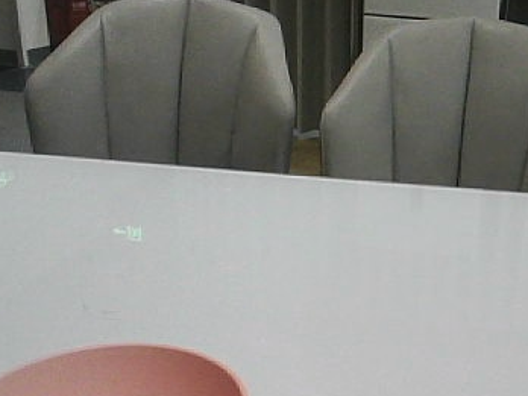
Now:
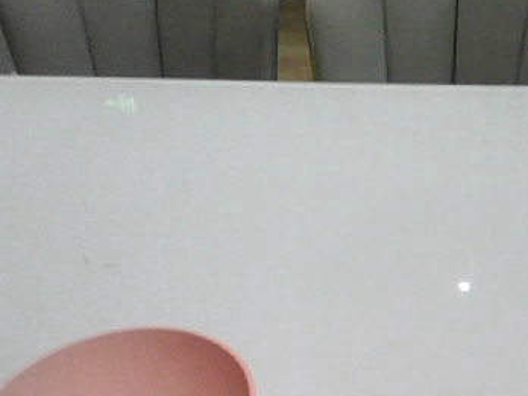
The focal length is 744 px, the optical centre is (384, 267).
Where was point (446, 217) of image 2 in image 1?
[449, 293]
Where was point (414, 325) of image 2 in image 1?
[413, 382]
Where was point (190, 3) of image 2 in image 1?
[211, 114]
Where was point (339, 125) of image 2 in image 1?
[346, 212]
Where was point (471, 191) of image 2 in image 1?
[473, 273]
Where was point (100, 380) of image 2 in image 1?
[89, 392]
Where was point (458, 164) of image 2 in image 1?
[462, 250]
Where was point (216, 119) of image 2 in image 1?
[227, 199]
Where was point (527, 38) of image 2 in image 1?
out of view
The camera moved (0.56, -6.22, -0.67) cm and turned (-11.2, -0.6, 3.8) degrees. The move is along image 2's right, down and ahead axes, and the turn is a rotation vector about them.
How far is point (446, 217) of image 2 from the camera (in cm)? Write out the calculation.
Match in image 1: (449, 293)
Lens distortion: small
With the camera's turn undone = (449, 293) rotated by (11.2, 0.6, -3.8) degrees = (454, 142)
Parallax in y = 142 - 217 = -75 px
Pixels from centre = 142 - 267 = -125 px
Depth = (focal length * move down - pixels from centre * move ahead) / parallax = (744 * (-6.22) - (-125) * (-0.67)) / (-75) = (-4627.68 - 83.75) / (-75) = -4711.43 / (-75) = 62.8 cm
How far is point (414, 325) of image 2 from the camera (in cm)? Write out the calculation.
Match in image 1: (413, 382)
Lens distortion: small
With the camera's turn undone = (413, 382) rotated by (11.2, 0.6, -3.8) degrees = (423, 233)
Parallax in y = 233 - 325 = -92 px
Pixels from centre = 233 - 267 = -34 px
Depth = (focal length * move down - pixels from centre * move ahead) / parallax = (744 * (-6.22) - (-34) * (-0.67)) / (-92) = (-4627.68 - 22.78) / (-92) = -4650.46 / (-92) = 50.5 cm
